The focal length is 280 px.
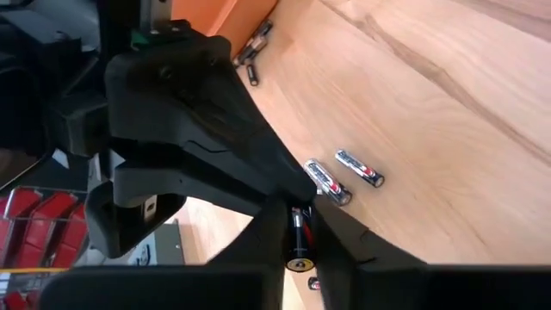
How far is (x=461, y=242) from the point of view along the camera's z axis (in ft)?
0.541

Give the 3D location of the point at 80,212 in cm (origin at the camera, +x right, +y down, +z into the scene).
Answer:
(-238.9, 65.6, 334.5)

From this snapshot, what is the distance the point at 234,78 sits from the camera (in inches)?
5.19

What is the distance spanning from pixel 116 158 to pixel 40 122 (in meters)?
0.030

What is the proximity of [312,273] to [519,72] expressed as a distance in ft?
0.660

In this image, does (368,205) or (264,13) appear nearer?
(368,205)

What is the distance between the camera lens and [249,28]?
0.367m

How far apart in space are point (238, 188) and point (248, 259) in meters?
0.065

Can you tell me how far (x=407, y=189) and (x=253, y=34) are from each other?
29.0 cm

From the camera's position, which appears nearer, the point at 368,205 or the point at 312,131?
the point at 368,205

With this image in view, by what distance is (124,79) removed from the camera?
0.329 ft

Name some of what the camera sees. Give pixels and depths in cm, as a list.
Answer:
- small dark battery [298,239]: 9.3 cm

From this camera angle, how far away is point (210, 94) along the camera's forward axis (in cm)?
12.5

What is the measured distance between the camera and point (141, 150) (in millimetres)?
129

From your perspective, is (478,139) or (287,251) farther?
(478,139)

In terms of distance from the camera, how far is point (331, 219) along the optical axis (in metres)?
0.081

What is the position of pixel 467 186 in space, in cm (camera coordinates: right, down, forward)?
(11.6, 1.7, 16.8)

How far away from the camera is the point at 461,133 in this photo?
0.176 metres
